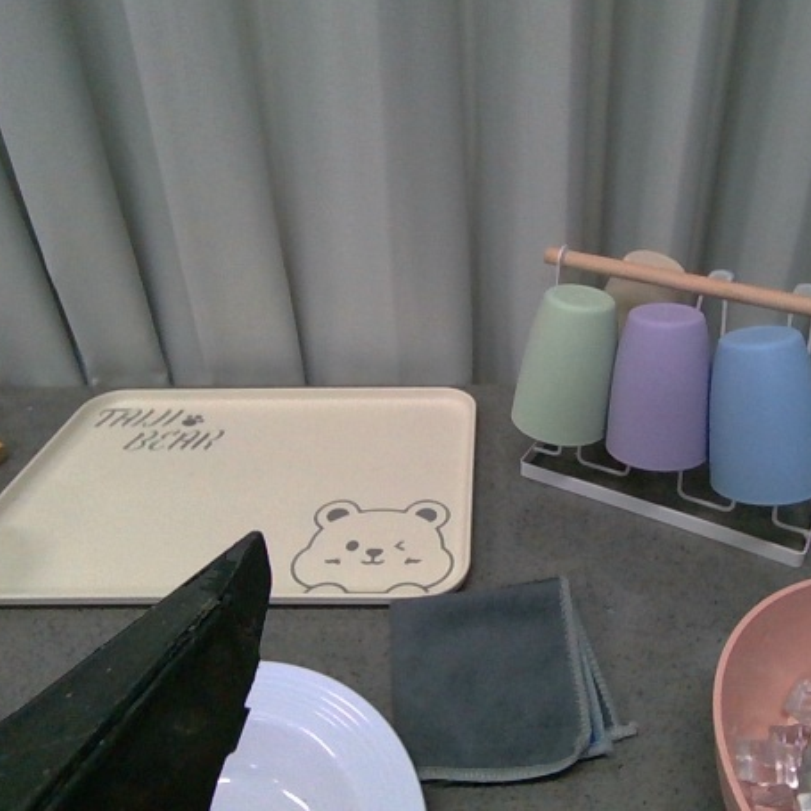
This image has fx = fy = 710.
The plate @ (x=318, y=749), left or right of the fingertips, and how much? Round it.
Left: 0.10 meters
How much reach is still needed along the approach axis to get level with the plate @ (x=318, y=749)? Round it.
Around 0.15 meters
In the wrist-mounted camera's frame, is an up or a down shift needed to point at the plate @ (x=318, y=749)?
Down
